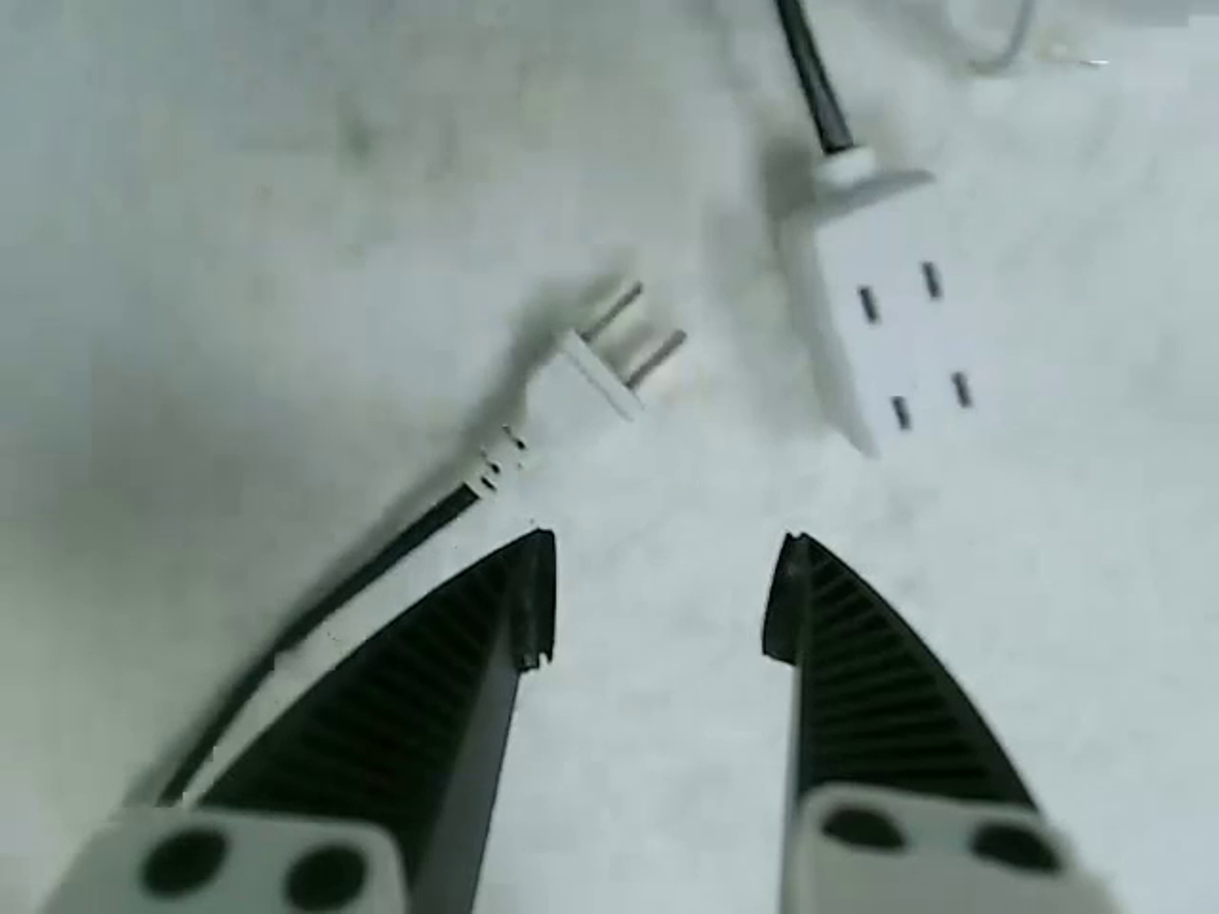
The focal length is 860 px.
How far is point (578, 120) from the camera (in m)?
0.17
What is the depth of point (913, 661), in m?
0.10
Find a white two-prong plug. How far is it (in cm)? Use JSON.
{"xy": [581, 391], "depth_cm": 18.5}
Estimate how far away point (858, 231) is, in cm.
15.7
